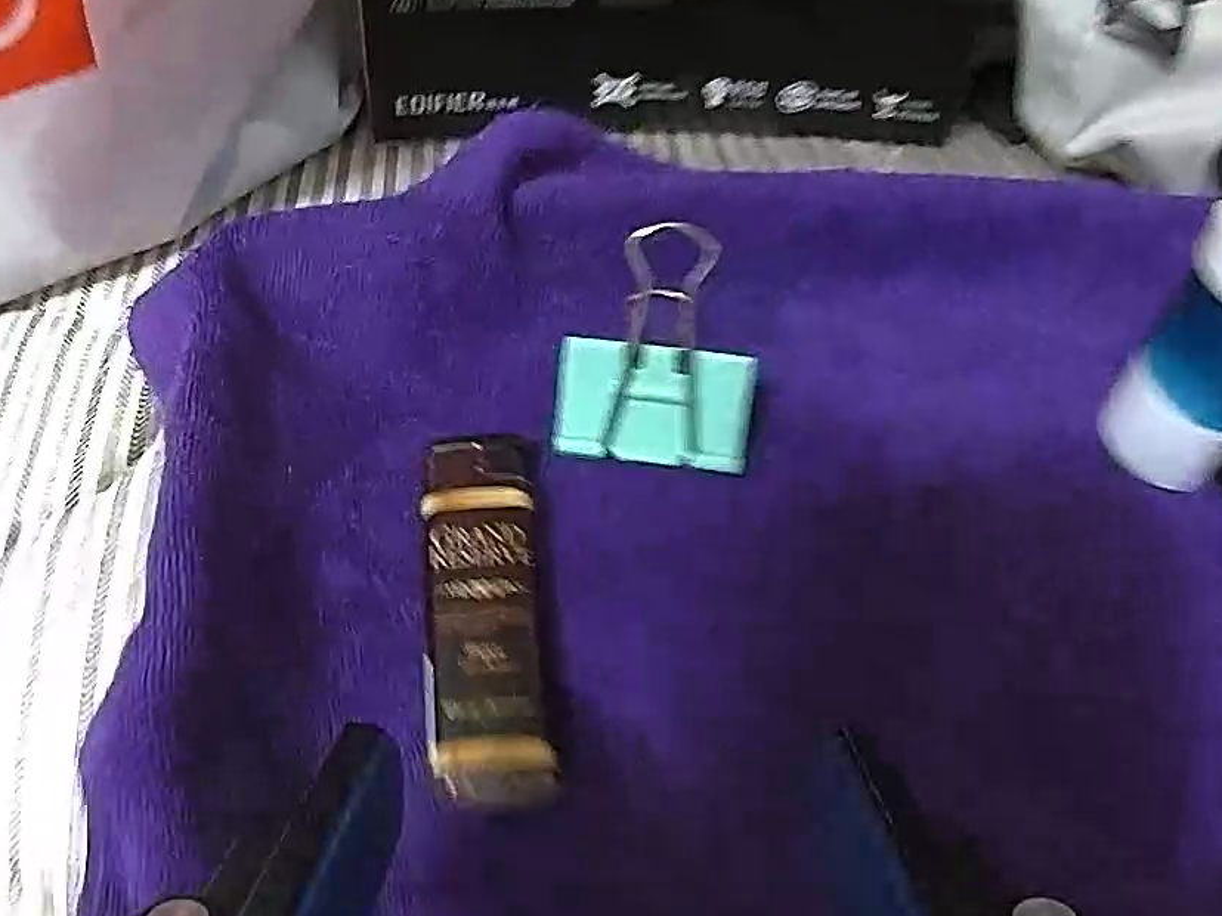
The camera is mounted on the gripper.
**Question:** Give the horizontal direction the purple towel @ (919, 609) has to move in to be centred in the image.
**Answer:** left

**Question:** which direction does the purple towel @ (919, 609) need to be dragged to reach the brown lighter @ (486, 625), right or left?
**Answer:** left

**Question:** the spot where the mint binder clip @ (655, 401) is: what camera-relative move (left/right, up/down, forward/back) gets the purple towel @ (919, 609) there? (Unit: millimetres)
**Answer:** 56 millimeters to the left, 45 millimeters up and 10 millimeters forward

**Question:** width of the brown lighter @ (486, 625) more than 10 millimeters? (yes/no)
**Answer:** yes

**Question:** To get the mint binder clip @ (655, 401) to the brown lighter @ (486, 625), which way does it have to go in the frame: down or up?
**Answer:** down

